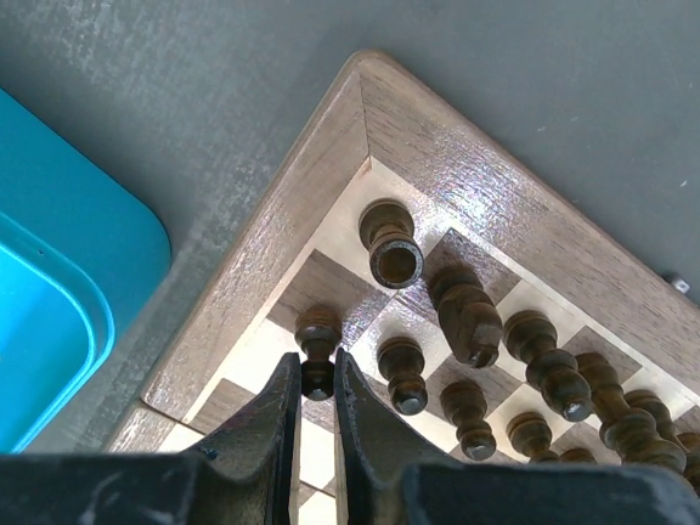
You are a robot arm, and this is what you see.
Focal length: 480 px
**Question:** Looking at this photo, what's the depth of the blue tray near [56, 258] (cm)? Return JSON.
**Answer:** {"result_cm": 11.9}

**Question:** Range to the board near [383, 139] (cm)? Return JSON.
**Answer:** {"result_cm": 13.4}

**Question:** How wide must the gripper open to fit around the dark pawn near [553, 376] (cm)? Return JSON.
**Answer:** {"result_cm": 1.4}

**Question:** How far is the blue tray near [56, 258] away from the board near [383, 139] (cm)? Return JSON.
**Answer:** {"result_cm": 9.2}

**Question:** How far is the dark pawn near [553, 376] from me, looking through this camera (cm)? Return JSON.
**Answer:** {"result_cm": 13.2}

